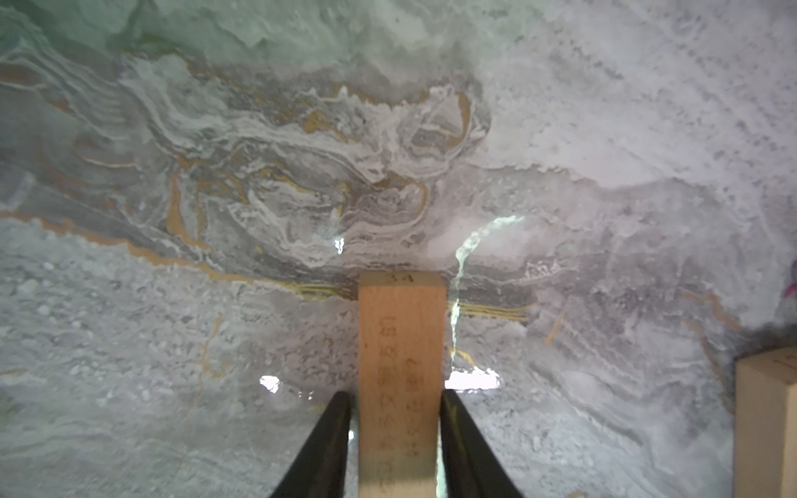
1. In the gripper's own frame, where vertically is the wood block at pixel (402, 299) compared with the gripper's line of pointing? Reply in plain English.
Looks like 4.0 cm up.
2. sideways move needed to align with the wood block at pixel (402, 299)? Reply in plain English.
Just about 0.2 cm to the right.
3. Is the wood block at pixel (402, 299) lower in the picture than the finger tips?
No.
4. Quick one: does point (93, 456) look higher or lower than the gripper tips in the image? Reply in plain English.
In the image, point (93, 456) appears lower than the gripper tips.
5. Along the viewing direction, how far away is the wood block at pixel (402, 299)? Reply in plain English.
That's 7.7 cm.
